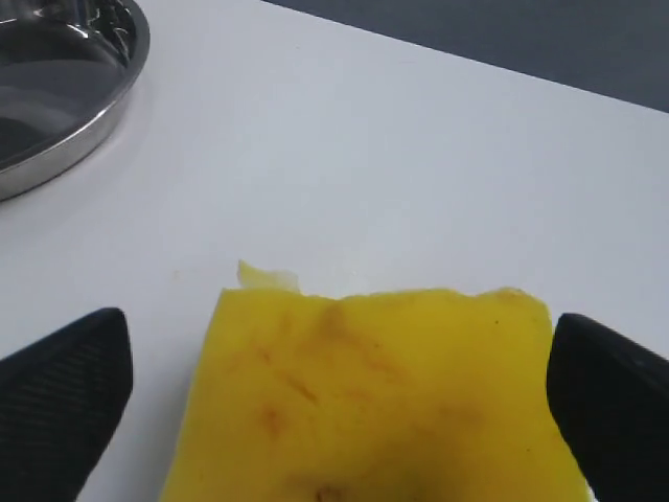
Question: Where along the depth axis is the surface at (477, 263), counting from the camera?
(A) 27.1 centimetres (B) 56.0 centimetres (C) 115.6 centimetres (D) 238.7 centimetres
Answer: (A)

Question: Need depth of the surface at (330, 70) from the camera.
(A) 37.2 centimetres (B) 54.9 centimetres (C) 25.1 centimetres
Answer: (A)

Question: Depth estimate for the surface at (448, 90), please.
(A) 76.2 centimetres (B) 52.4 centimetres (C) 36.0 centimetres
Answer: (C)

